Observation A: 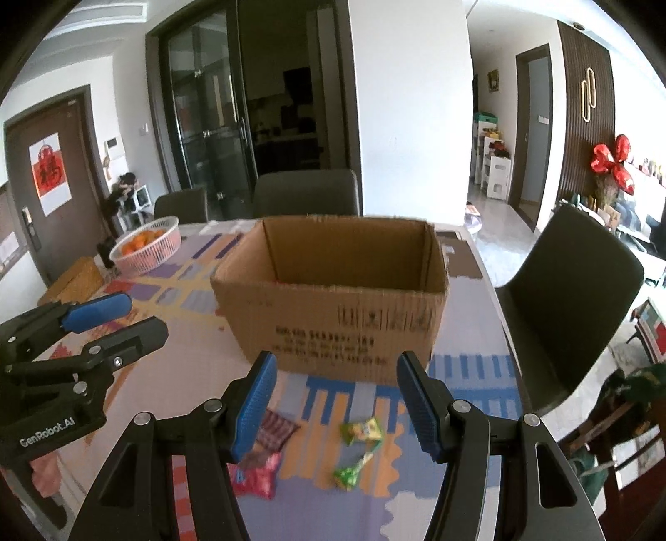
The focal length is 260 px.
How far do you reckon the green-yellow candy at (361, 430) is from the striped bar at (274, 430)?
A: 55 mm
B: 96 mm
B
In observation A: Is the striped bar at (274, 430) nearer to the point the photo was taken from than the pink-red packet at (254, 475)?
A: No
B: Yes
A
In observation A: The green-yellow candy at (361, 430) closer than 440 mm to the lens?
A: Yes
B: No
A
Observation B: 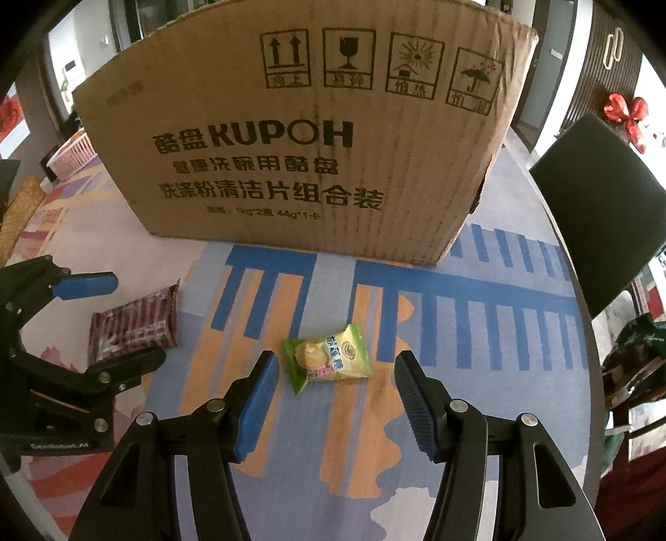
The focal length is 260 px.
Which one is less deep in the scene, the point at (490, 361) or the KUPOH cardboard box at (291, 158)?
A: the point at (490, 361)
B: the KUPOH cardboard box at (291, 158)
B
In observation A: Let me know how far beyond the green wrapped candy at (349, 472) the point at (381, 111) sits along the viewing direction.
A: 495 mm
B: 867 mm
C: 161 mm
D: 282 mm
B
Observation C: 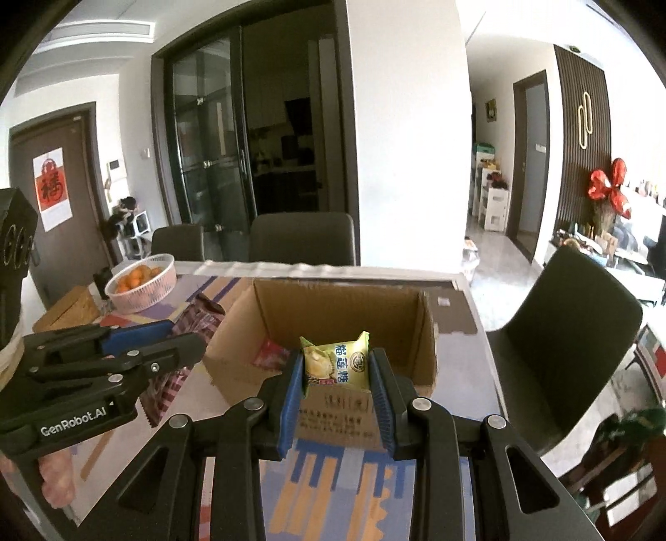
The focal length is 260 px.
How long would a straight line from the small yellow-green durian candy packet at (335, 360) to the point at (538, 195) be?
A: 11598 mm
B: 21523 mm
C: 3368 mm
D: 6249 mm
C
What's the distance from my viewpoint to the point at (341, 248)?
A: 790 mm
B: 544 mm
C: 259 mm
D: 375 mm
A
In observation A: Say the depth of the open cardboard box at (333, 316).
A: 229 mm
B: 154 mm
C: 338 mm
A
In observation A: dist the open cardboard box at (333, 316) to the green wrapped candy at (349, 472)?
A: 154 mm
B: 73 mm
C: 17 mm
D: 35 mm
A
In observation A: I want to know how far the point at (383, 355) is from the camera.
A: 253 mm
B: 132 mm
A
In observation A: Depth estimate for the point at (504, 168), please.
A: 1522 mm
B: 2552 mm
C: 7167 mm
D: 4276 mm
B
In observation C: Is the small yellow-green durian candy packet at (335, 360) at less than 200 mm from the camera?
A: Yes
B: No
A
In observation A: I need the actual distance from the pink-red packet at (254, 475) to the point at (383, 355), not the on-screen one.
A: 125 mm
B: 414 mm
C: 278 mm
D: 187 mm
D
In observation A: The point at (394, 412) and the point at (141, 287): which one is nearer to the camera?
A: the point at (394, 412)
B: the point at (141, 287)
A
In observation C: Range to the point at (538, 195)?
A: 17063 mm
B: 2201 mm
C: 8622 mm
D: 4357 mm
B
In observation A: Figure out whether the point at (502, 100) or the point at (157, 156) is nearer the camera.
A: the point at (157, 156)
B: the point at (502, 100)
A
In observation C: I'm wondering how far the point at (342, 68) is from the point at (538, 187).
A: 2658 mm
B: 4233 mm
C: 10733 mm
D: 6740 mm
A
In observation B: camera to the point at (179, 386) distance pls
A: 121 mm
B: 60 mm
A
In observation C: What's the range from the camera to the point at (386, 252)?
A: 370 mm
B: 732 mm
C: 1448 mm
C
